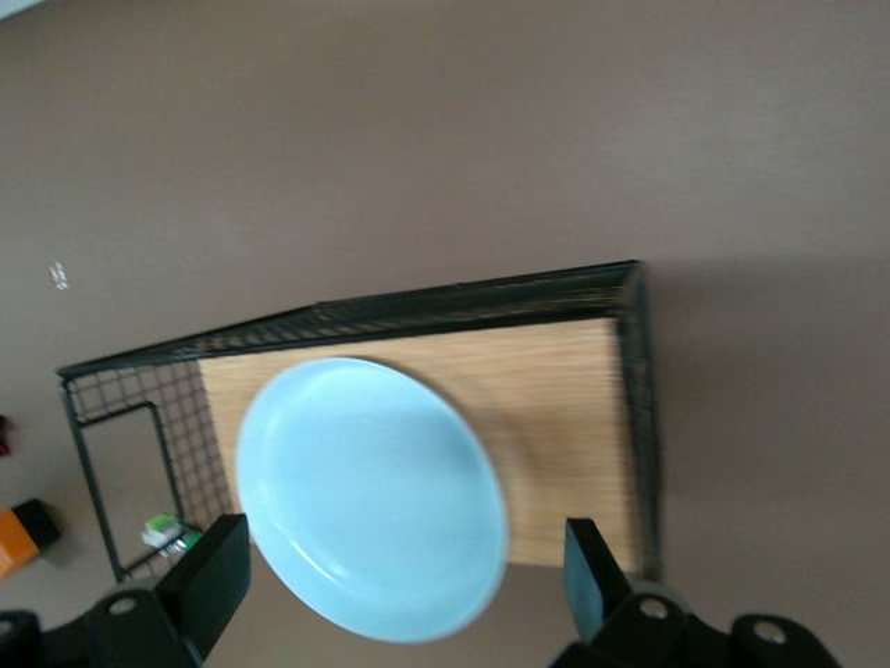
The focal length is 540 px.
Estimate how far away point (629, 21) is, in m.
0.378
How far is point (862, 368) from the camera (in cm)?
36.8
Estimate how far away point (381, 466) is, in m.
0.305
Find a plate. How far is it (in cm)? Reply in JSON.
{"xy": [369, 490], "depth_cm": 31.2}
